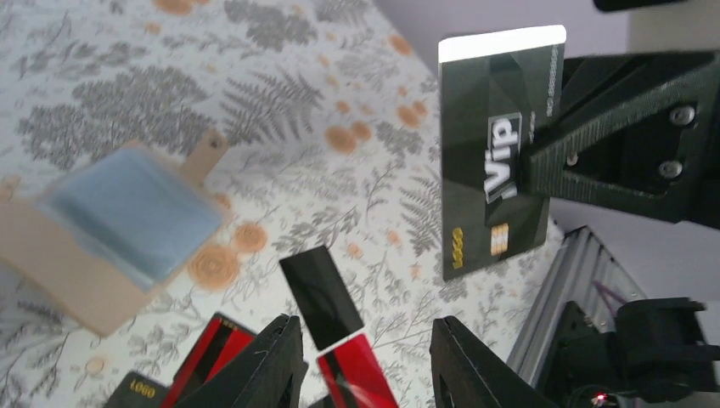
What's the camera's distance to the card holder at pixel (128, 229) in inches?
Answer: 10.2 inches.
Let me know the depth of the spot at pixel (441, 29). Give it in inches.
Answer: 26.7 inches.
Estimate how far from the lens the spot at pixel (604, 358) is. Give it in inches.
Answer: 15.8 inches.
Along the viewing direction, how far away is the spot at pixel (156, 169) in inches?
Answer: 11.4 inches.
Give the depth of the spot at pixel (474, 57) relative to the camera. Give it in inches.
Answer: 4.4 inches.
